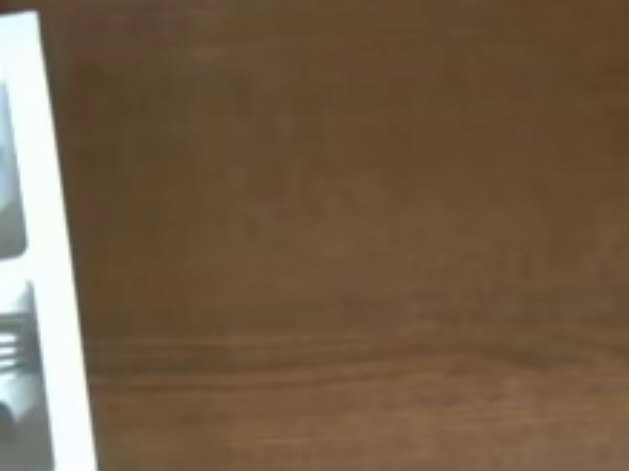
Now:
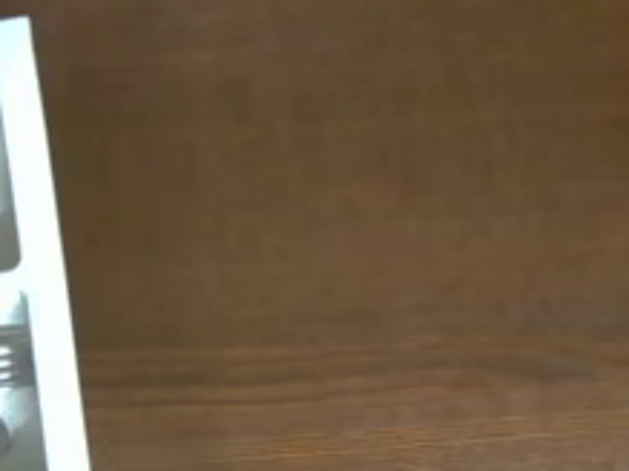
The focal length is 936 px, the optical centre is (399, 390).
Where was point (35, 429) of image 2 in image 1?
[41, 413]
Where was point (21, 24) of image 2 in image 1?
[29, 19]
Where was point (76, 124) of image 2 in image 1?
[81, 118]
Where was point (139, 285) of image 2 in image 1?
[143, 274]
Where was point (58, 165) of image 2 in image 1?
[64, 157]
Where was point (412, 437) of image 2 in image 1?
[410, 423]
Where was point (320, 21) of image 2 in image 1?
[320, 17]
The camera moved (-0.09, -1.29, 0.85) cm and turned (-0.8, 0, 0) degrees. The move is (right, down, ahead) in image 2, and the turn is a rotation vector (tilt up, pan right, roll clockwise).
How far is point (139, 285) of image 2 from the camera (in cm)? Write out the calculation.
Match in image 1: (143, 274)
Lens distortion: small
Without the rotation = (143, 274) rotated by (0.8, 0, 0) degrees = (143, 261)
Parallax in y = 261 - 285 = -24 px
Pixels from centre = 261 - 390 = -129 px
Depth = (focal length * move down - pixels from centre * move ahead) / parallax = (936 * (-1.29) - (-129) * 0.85) / (-24) = (-1207.44 - (-109.65)) / (-24) = -1097.79 / (-24) = 45.7 cm
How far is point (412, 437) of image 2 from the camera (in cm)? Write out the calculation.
Match in image 1: (410, 423)
Lens distortion: small
Without the rotation = (410, 423) rotated by (0.8, 0, 0) degrees = (410, 410)
Parallax in y = 410 - 437 = -27 px
Pixels from centre = 410 - 390 = 20 px
Depth = (focal length * move down - pixels from centre * move ahead) / parallax = (936 * (-1.29) - 20 * 0.85) / (-27) = (-1207.44 - 17) / (-27) = -1224.44 / (-27) = 45.3 cm
